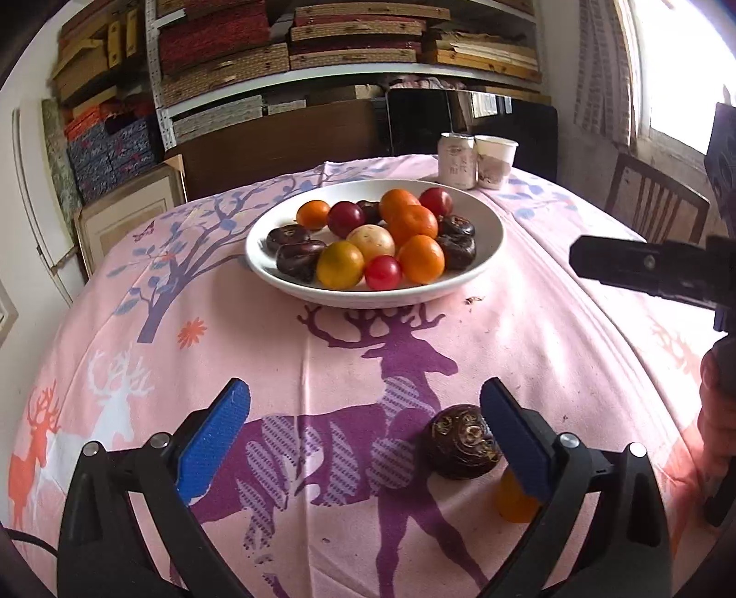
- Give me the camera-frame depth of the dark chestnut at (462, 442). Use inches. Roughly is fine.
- 5 inches
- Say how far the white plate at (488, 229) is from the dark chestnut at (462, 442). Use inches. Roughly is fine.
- 8 inches
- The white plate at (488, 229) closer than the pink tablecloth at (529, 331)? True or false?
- false
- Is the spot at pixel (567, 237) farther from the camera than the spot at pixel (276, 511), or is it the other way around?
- the spot at pixel (567, 237)
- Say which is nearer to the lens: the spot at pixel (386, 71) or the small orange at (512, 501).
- the small orange at (512, 501)
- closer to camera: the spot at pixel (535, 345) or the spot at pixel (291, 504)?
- the spot at pixel (291, 504)
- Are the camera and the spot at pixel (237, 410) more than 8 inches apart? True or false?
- false
